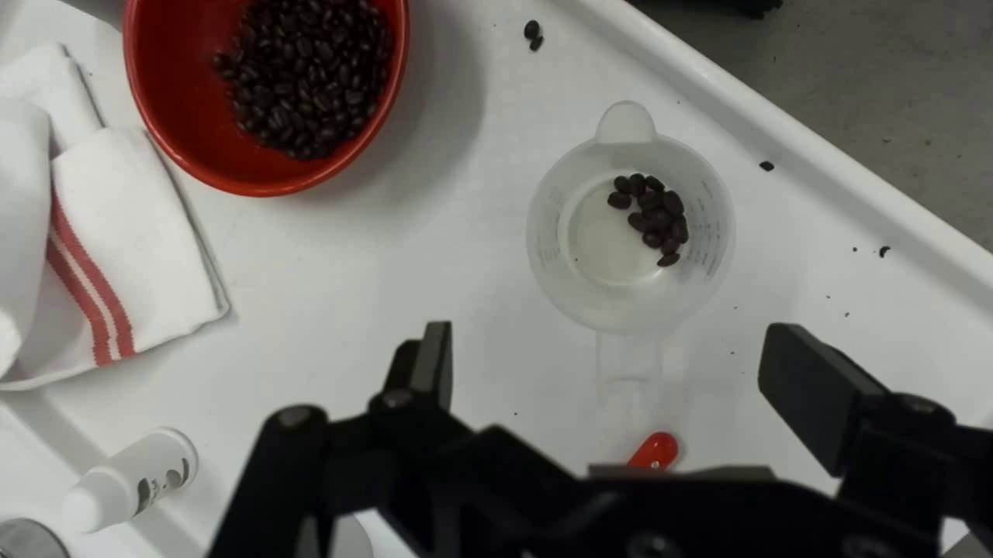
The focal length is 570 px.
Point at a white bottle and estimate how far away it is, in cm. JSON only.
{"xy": [144, 473], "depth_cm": 34.8}
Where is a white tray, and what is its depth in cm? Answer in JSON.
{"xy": [371, 263], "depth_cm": 34.6}
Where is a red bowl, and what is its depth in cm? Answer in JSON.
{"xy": [178, 100], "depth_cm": 32.8}
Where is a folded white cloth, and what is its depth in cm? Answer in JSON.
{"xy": [156, 256], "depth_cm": 36.4}
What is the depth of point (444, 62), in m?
0.326
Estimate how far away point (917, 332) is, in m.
0.288
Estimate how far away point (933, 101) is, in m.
0.953
